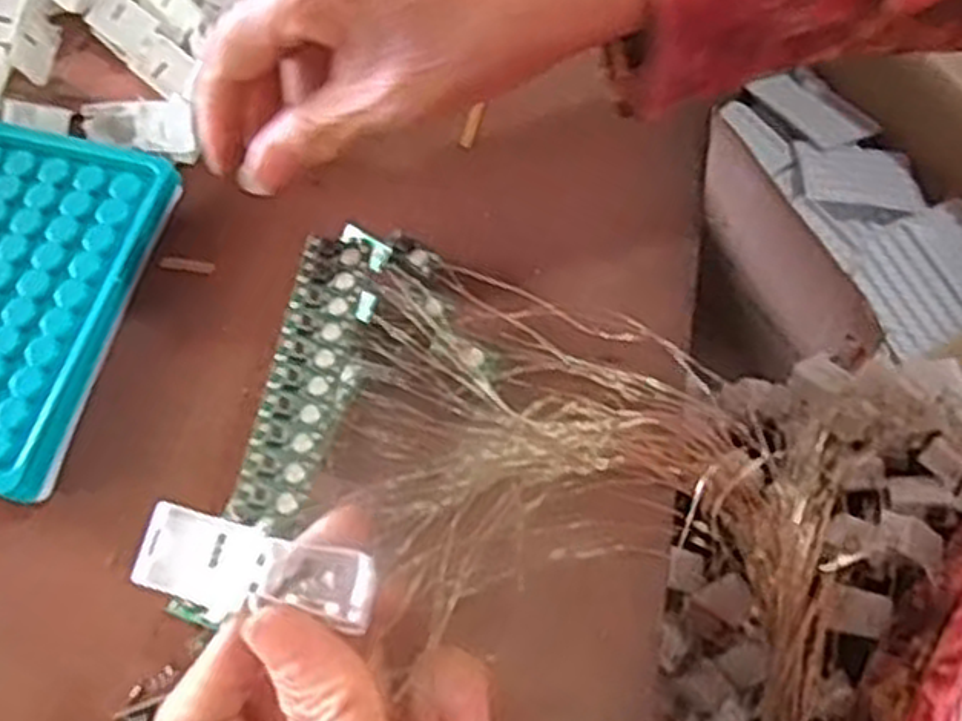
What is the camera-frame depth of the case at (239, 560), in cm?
24.4
